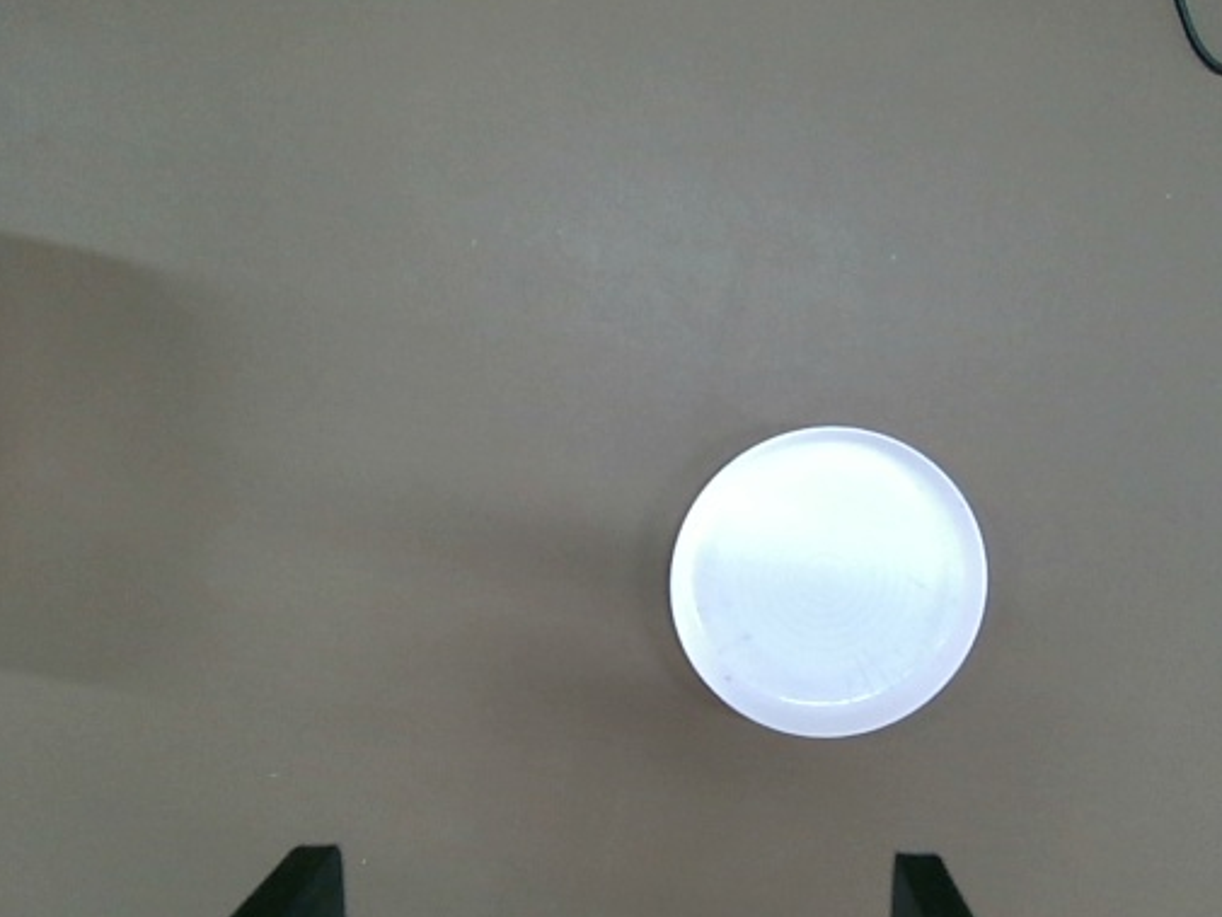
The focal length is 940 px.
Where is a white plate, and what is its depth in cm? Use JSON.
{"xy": [831, 567], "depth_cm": 55.6}
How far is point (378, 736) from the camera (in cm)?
57.6
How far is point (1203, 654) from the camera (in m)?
0.569
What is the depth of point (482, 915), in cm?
59.2
